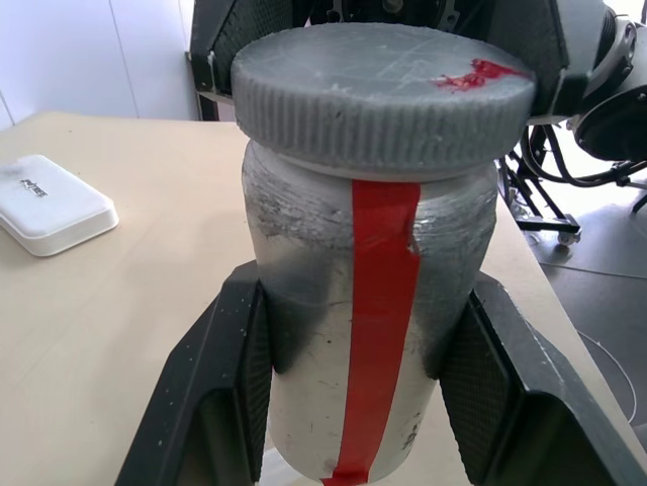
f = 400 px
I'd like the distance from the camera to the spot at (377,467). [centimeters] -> Around 9.6 centimeters.
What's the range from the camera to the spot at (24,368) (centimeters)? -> Around 26.4 centimeters.
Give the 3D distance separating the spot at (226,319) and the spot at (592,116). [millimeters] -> Around 280 millimeters.
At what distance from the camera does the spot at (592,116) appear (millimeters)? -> Around 251 millimeters.
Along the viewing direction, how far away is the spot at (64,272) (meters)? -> Around 0.347 meters.
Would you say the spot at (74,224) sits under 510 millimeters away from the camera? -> Yep.
